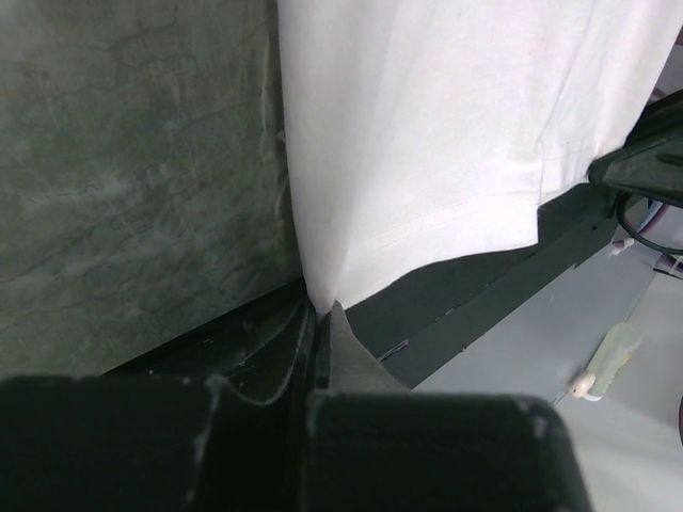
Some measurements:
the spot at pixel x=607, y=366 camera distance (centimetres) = 68.1
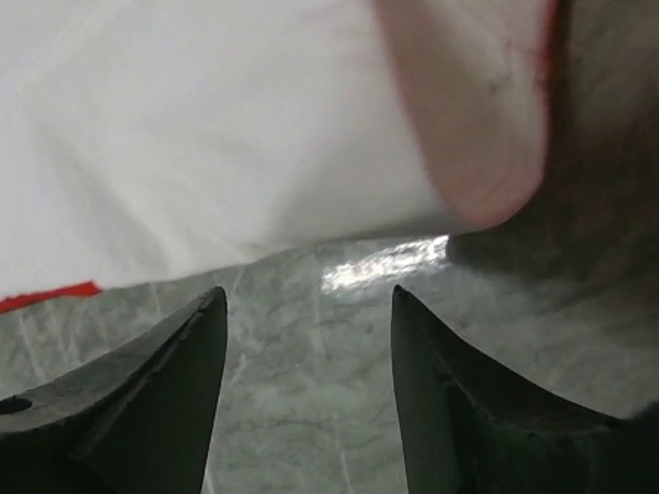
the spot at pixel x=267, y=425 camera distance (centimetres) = 22.9
